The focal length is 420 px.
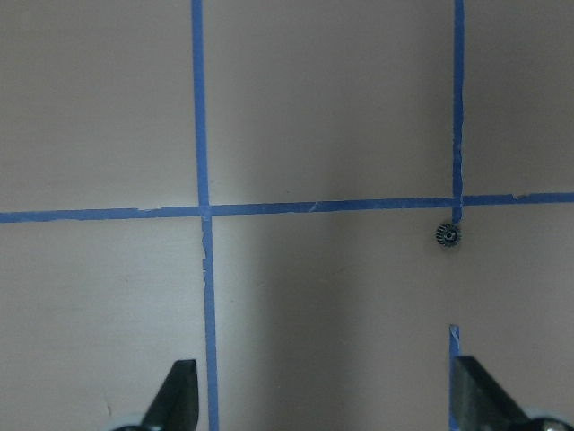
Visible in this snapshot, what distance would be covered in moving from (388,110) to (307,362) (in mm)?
257

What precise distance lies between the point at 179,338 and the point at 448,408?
27.9 cm

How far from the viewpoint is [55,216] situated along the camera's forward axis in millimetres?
396

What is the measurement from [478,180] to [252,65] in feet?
0.794

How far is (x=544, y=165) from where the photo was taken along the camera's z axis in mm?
402

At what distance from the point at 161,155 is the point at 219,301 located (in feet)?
0.492

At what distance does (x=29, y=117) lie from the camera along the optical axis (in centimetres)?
38.8

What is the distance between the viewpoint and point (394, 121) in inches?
15.56

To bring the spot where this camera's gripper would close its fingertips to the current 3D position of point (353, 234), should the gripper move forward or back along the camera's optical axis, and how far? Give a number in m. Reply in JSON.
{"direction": "forward", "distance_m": 0.243}

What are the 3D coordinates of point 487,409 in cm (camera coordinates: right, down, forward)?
(5.6, 5.5, 11.8)

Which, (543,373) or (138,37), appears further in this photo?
(543,373)

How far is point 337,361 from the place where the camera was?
41.3 cm

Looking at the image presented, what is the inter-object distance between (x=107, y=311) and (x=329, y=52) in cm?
32.6

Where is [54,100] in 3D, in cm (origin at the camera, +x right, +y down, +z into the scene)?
(-21.9, -10.9, 38.7)

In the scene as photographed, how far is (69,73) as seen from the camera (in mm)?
385

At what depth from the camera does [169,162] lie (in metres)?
0.394

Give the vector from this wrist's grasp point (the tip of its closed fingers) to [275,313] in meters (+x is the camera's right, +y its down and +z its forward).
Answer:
(-0.026, 0.037, 0.248)

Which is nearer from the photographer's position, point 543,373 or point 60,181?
point 60,181

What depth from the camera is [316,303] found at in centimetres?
40.8

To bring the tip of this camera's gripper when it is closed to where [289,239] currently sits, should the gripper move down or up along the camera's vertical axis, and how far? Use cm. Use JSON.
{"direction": "up", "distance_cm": 3.6}

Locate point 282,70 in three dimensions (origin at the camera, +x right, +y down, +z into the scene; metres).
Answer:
(-0.006, -0.137, 0.389)

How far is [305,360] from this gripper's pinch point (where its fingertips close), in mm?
266

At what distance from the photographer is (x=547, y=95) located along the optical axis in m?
0.397

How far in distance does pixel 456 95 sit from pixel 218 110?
0.225 metres
